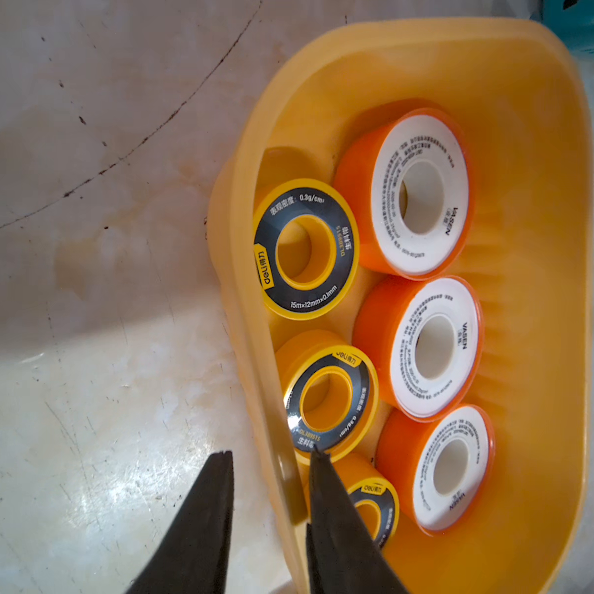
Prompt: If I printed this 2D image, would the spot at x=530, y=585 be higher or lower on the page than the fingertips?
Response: In the 2D image, the spot at x=530, y=585 appears lower than the fingertips.

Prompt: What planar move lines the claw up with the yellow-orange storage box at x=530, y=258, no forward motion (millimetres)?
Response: 133 mm right and 25 mm up.

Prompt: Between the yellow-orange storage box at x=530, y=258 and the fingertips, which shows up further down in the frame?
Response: The fingertips are further down in the frame.

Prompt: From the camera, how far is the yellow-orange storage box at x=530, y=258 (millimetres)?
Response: The depth is 165 mm.

